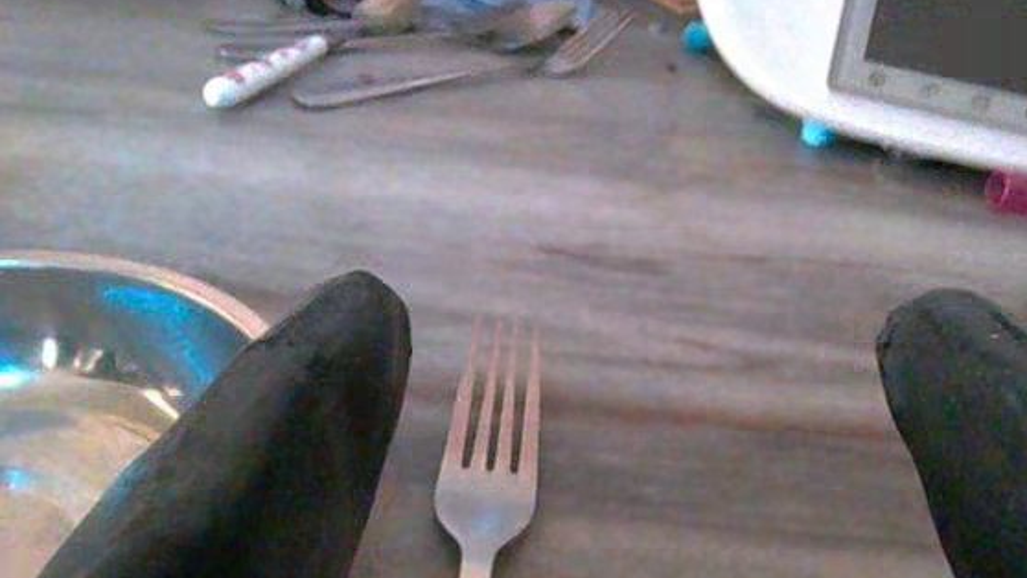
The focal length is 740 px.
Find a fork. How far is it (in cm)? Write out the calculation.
Position in the image: (483, 505)
Opposite edges: (436, 516), (521, 534)
Apparent size = sqrt((521 - 436)**2 + (534 - 516)**2) = 87 px
Physical size ~ 1.9 cm
Depth = focal length * physical size / apparent size = 740 * 1.9 / 87 = 16.2 cm
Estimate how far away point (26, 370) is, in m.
0.166
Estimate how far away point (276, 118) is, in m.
0.307
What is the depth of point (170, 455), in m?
0.062
